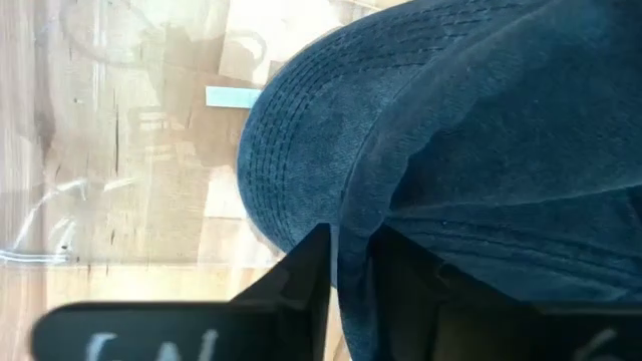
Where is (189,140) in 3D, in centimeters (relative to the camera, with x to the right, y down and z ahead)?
(-6.2, -2.0, 14.8)

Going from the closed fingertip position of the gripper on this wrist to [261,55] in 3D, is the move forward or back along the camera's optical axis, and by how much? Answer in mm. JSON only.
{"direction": "forward", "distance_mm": 36}

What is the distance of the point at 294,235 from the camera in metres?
0.130

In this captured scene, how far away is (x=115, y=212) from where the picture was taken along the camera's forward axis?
5.83 inches

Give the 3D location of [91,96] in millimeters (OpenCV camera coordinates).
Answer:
(-94, -35, 131)

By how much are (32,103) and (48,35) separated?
2.7 centimetres

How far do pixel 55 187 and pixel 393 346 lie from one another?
0.149 metres

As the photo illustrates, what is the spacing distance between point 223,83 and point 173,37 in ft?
0.086

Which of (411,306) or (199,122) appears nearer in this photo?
(411,306)

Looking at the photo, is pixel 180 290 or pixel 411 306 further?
pixel 180 290

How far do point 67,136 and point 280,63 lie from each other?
0.310 ft

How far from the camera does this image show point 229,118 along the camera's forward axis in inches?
5.92

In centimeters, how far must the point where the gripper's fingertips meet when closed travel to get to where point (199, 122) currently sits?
8.9

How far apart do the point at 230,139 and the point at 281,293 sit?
107mm

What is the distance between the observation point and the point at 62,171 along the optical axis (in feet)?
0.447

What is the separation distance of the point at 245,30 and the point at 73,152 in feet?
0.293

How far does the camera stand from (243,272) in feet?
0.586

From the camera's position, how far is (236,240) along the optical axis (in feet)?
0.561

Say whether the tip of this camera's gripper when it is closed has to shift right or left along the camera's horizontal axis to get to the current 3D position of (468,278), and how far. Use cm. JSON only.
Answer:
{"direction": "right", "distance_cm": 2.0}

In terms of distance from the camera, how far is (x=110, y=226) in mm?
149

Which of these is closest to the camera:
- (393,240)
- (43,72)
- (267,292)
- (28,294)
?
(267,292)

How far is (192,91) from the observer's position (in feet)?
0.465

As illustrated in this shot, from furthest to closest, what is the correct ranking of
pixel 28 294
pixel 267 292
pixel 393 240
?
1. pixel 28 294
2. pixel 393 240
3. pixel 267 292

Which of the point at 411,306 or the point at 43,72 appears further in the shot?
the point at 43,72

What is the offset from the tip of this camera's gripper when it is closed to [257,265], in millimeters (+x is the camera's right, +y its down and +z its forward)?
(-47, 26, 70)

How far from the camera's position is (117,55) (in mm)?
129

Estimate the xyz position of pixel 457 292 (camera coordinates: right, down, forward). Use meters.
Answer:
(0.025, 0.021, 0.061)
